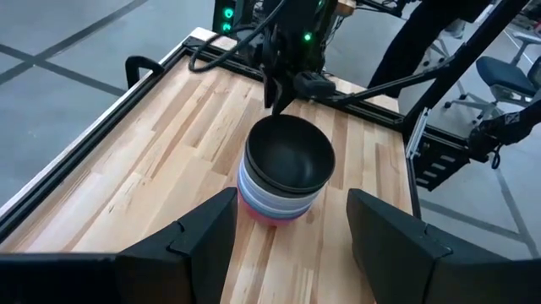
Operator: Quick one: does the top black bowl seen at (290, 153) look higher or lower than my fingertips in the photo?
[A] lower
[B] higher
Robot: B
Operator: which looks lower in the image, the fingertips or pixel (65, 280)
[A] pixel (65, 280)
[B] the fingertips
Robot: A
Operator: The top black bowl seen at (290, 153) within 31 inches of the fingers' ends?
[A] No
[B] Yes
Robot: B
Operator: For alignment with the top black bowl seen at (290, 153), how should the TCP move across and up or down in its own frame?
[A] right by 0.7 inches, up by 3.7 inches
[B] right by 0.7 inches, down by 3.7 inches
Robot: B
